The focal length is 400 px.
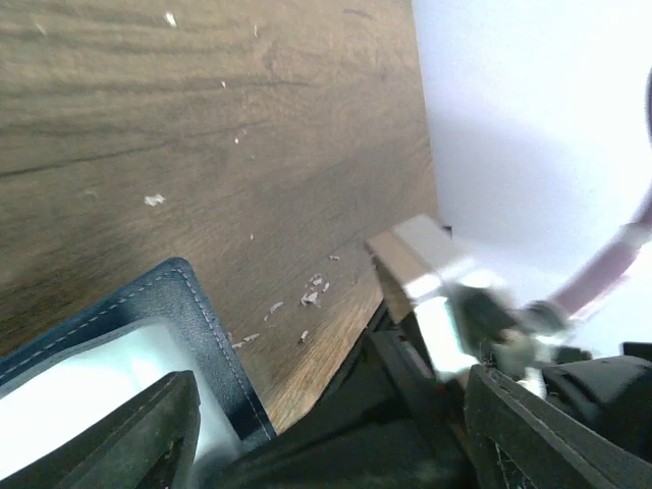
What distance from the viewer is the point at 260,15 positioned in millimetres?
223

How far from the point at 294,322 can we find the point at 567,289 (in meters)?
0.163

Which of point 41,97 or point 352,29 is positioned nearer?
point 41,97

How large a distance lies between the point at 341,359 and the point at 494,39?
1.582ft

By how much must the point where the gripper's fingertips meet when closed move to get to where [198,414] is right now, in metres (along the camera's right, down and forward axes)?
(-0.033, 0.006, 0.002)

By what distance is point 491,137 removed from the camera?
22.72 inches

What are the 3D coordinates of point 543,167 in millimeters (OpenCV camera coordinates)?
(304, -115, 564)

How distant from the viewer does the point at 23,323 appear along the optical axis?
0.116 metres

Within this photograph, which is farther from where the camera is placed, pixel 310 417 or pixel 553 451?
pixel 310 417

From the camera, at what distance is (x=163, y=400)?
7.6cm

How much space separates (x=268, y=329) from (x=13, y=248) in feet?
0.421

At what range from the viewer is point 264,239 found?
219 millimetres

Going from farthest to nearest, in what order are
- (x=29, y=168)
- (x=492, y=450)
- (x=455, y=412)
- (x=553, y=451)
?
(x=455, y=412) > (x=29, y=168) > (x=492, y=450) > (x=553, y=451)

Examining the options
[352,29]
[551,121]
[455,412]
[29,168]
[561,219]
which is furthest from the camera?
[561,219]

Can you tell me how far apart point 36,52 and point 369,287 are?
276 mm

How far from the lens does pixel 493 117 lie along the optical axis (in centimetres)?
56.7

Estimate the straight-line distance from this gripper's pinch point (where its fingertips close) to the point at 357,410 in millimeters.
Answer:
58

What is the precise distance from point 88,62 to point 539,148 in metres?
0.572

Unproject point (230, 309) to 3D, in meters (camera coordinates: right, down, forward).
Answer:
(-0.048, 0.030, 0.193)

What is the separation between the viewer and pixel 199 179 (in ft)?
0.585

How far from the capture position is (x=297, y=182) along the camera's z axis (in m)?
0.253

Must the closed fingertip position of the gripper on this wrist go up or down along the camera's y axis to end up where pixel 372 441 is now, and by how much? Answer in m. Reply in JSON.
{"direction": "down", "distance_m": 0.030}

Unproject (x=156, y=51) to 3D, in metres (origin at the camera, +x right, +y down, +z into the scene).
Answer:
(-0.070, -0.080, 0.160)

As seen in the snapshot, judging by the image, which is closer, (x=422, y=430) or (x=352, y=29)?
(x=422, y=430)

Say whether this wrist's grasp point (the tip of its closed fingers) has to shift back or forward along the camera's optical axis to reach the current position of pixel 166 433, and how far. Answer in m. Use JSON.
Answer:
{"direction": "back", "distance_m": 0.017}

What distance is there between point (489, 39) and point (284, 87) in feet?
1.384

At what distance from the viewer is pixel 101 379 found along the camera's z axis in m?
0.129
